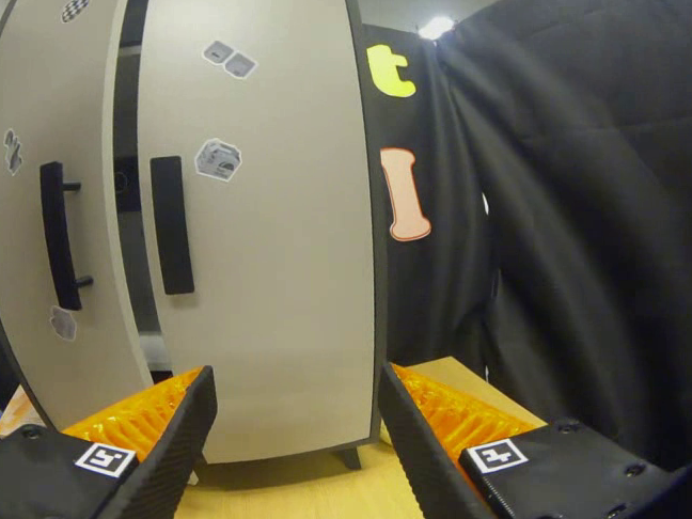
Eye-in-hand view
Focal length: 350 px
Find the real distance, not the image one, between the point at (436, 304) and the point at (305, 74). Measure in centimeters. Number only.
91.5

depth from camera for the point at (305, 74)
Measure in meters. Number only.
0.303

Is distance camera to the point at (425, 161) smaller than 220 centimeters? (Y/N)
Y

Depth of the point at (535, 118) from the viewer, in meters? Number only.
0.812

